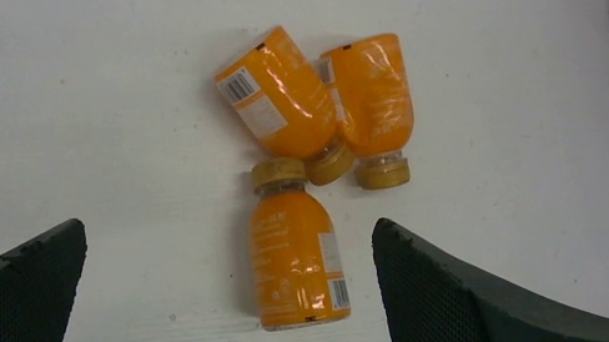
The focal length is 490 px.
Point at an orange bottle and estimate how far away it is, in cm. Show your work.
Location: (365, 71)
Edges: (357, 41), (389, 186)
Size in pixels = √((389 - 357)² + (186 - 41)²) = 148 px
Physical size ≈ 11.3 cm
Distance = focal length × physical size / size in pixels = 490 × 11.3 / 148 = 37.4 cm
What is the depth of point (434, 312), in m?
0.105
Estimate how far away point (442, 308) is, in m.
0.102
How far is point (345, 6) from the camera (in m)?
0.423
